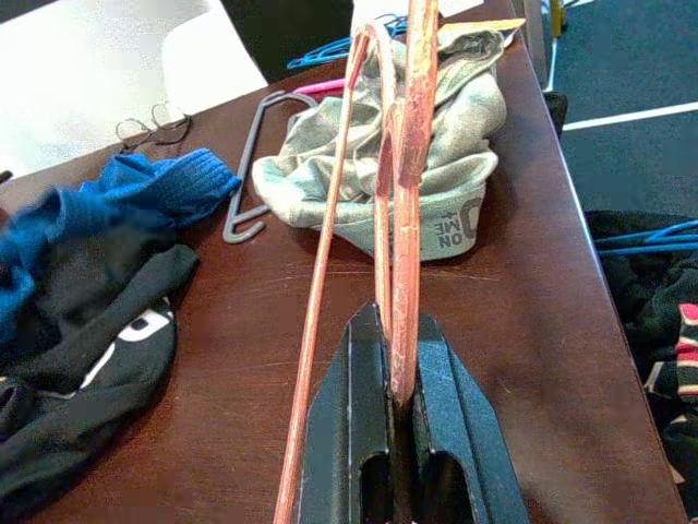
the spot at <177, 171> camera distance = 0.40 metres
the spot at <383, 361> camera distance = 0.08 metres
the spot at <514, 293> camera distance = 0.23 metres
the spot at <482, 414> camera distance = 0.07 metres
the spot at <354, 325> camera distance = 0.09 metres
